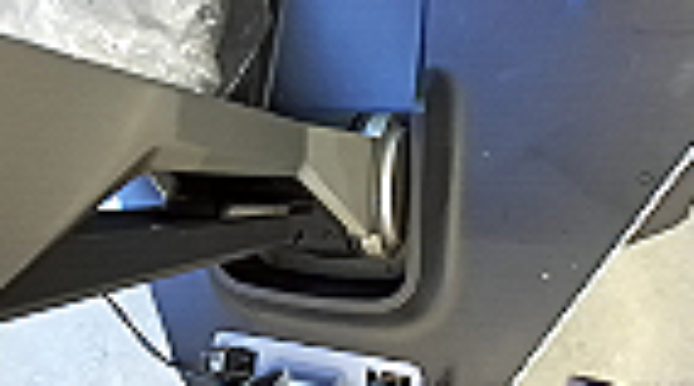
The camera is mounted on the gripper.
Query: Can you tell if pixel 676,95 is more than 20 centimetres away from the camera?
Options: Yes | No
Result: Yes
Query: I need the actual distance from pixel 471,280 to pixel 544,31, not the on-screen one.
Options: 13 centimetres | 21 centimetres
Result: 21 centimetres
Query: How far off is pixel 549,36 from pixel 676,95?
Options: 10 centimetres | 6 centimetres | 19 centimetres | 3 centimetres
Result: 10 centimetres
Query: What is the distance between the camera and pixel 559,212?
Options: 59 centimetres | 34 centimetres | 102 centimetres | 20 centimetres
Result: 34 centimetres
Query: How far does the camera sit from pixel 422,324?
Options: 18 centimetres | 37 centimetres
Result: 37 centimetres
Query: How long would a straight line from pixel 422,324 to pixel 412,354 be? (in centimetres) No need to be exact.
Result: 3 centimetres.
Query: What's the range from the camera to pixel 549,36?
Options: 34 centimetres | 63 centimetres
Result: 34 centimetres
